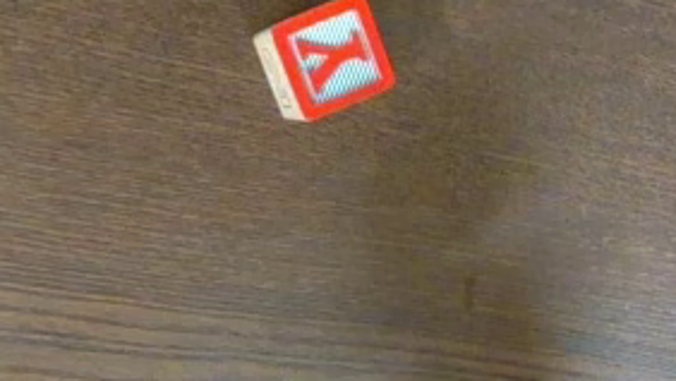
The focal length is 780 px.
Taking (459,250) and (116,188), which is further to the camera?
(459,250)

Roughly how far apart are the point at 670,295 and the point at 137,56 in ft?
0.677

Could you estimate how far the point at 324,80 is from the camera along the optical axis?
0.232 metres

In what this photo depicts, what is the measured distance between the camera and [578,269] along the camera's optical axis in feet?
0.967

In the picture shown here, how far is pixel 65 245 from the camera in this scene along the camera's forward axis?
247mm

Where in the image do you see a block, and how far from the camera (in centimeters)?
(324,56), 23.1 centimeters

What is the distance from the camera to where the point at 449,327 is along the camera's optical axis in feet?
0.935

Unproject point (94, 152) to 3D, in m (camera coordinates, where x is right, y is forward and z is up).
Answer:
(-0.079, 0.246, 0.013)

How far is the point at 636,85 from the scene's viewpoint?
0.291 metres

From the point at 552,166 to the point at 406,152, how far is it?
0.052 metres

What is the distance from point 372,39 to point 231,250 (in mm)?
84

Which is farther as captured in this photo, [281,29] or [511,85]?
[511,85]

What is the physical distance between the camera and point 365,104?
267 millimetres

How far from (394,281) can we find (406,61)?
0.075m

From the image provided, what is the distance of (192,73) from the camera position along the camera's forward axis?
251mm

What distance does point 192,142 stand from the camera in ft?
0.833

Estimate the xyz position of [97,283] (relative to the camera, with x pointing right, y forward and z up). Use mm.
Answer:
(-80, 251, -31)

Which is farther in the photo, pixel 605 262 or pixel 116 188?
pixel 605 262
